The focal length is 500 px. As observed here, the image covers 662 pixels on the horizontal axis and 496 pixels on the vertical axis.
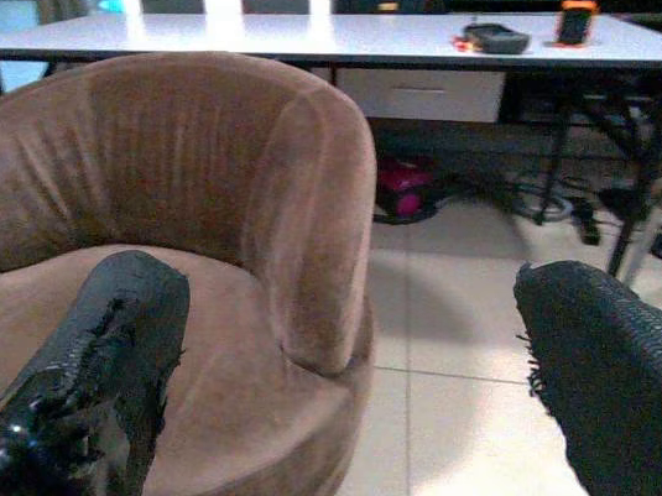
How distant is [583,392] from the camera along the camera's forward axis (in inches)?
3.22

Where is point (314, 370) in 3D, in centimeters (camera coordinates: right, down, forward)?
(-2.3, 17.3, 71.5)

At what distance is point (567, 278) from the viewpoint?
0.087 m

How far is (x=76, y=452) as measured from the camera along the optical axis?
0.057 m

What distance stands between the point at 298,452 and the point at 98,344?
63.1 cm

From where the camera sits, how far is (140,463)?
0.071 meters

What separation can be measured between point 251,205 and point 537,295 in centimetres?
79.2

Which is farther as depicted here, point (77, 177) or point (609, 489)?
point (77, 177)

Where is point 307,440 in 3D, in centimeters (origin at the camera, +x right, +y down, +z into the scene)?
(-3.1, 25.0, 65.6)

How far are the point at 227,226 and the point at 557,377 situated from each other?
859 mm

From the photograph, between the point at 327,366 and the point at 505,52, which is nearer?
the point at 327,366

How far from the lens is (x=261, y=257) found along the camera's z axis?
832 millimetres

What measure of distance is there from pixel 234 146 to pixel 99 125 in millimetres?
284

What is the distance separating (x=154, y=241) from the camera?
990 mm

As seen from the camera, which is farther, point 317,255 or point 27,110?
point 27,110

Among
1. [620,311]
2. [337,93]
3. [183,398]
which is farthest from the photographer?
[337,93]

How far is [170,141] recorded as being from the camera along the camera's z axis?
0.920m

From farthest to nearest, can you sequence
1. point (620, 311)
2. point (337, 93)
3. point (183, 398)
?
point (337, 93) > point (183, 398) > point (620, 311)

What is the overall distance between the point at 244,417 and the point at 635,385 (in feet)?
2.061

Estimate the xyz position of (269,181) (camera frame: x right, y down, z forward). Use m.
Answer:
(-0.101, -0.109, 0.817)

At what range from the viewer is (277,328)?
75.0 centimetres

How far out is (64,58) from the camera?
3.507 feet

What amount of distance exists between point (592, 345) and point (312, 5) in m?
1.624
